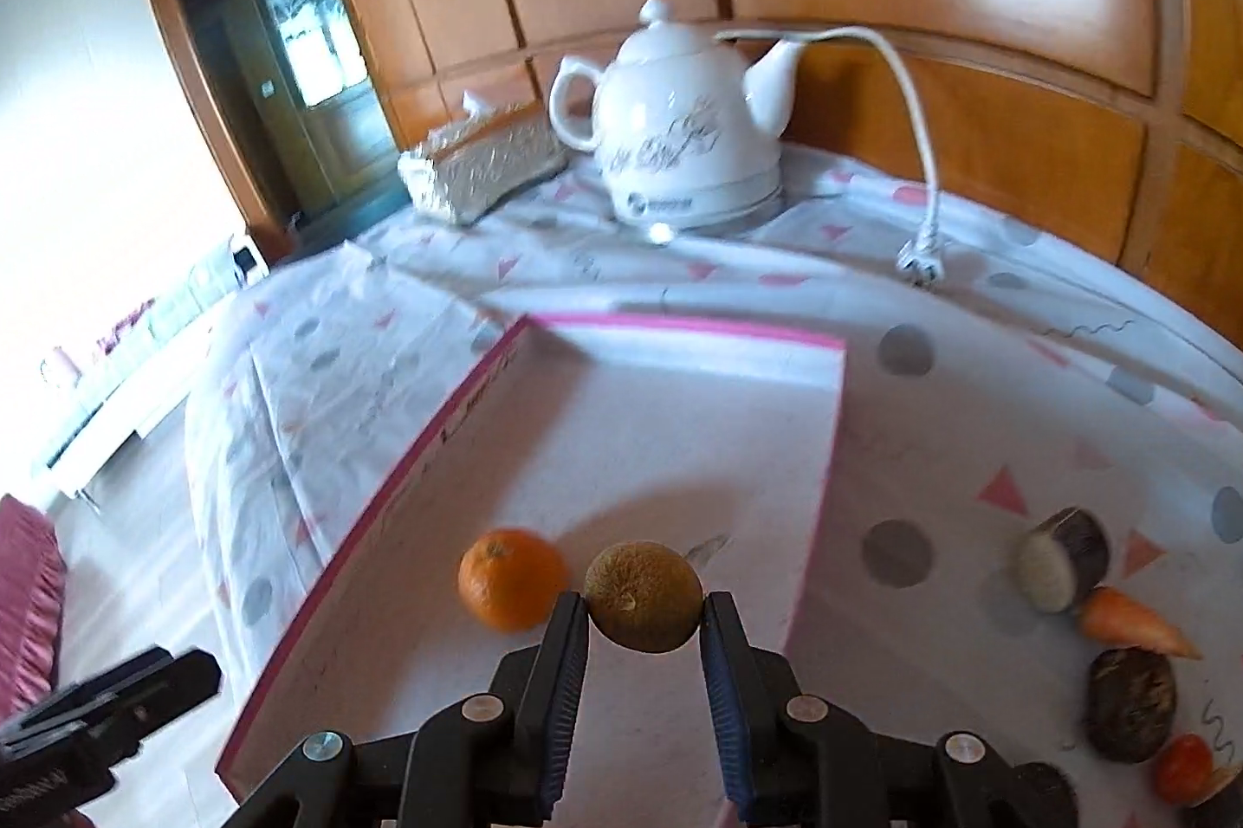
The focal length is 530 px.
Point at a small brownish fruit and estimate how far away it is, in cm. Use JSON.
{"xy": [642, 589], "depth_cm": 10.7}
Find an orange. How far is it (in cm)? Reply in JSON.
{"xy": [512, 578], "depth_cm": 17.2}
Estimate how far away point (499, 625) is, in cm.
17.6
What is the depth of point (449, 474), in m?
0.250
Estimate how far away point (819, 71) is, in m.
0.324
